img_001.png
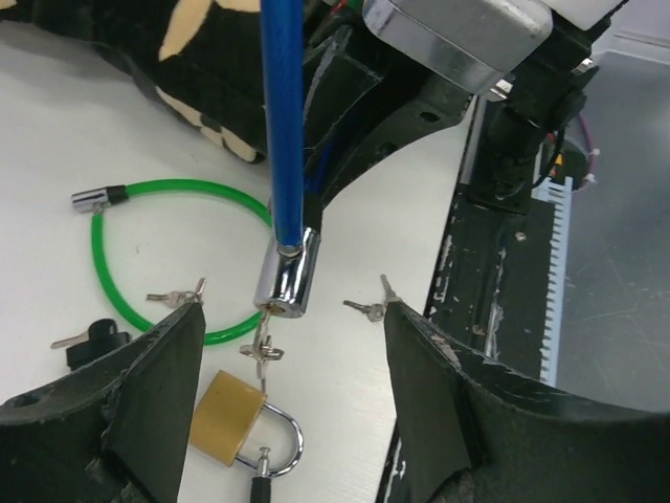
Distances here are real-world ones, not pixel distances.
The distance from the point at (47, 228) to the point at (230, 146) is 22 cm.
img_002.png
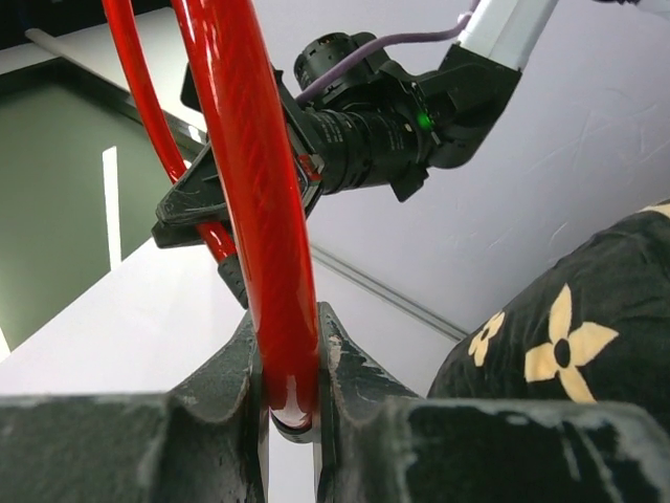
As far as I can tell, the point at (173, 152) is 24 cm from the camera.
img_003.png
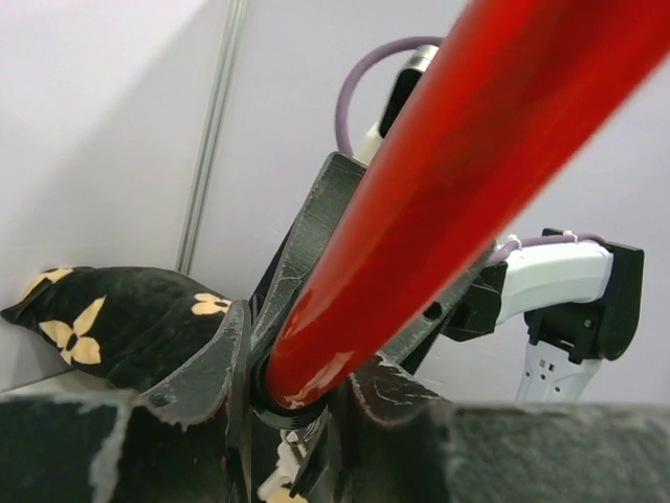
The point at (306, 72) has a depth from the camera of 95 cm.
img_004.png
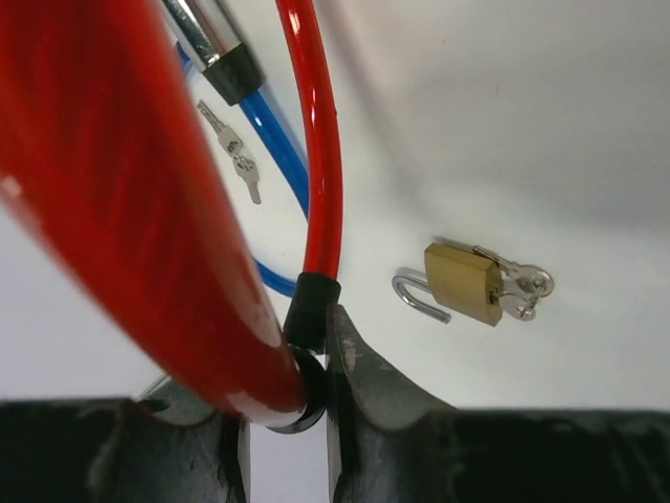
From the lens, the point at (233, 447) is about 8 cm away.
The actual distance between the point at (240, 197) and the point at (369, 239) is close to 12 cm.
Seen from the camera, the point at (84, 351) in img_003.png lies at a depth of 68 cm.
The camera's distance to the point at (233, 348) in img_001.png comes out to 43 cm.
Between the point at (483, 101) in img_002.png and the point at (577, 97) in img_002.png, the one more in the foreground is the point at (483, 101) in img_002.png.
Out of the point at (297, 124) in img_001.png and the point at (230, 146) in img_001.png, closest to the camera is the point at (297, 124) in img_001.png.
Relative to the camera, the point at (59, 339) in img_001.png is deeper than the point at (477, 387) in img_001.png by 33 cm.
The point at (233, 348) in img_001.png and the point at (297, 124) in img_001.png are 33 cm apart.
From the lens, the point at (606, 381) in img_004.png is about 20 cm away.
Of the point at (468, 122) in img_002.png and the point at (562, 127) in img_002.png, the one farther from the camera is the point at (562, 127) in img_002.png.
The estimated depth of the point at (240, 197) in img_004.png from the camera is 33 cm.
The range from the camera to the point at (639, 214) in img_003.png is 76 cm.
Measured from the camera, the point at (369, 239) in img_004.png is 25 cm away.
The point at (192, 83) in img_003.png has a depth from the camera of 96 cm.
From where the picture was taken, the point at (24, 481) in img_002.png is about 3 cm away.
